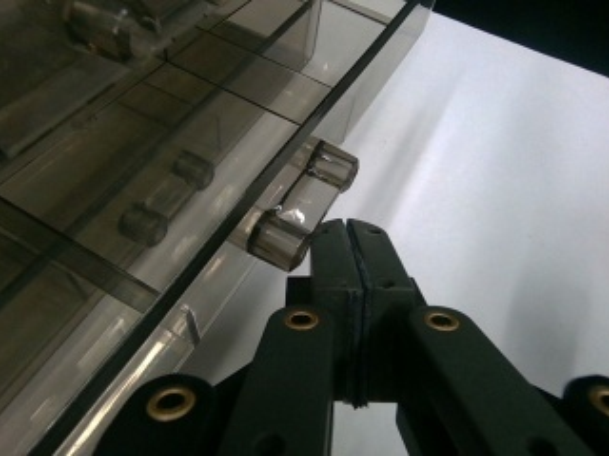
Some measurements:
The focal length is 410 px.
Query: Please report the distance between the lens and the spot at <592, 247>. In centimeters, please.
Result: 16.7
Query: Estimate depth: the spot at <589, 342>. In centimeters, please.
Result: 14.4
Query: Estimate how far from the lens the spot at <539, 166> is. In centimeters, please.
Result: 18.8
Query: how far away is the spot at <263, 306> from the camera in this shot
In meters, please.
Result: 0.127
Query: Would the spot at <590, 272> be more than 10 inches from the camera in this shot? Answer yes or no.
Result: no
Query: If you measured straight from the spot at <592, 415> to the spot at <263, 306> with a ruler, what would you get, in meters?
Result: 0.090
